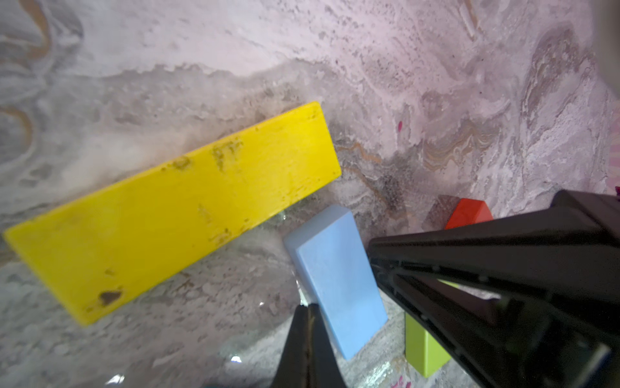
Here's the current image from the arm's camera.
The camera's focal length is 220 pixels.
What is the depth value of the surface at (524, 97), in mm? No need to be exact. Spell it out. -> one hundred seventy-six millimetres
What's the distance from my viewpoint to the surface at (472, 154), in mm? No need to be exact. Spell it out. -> one hundred fifty-two millimetres
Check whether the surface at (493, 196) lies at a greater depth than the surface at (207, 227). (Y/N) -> Y
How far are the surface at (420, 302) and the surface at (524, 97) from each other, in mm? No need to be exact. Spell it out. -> one hundred eighty-nine millimetres
